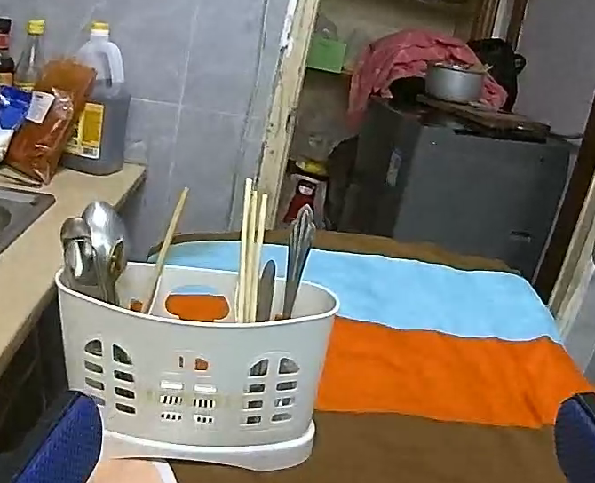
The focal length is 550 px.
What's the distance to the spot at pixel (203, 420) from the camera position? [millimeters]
347

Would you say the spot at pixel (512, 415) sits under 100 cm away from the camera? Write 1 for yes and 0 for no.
1

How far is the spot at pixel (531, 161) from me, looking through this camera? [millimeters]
1401

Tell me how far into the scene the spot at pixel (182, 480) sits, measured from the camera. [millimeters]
343

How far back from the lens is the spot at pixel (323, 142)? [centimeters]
219.8

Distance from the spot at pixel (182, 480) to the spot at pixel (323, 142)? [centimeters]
194.8

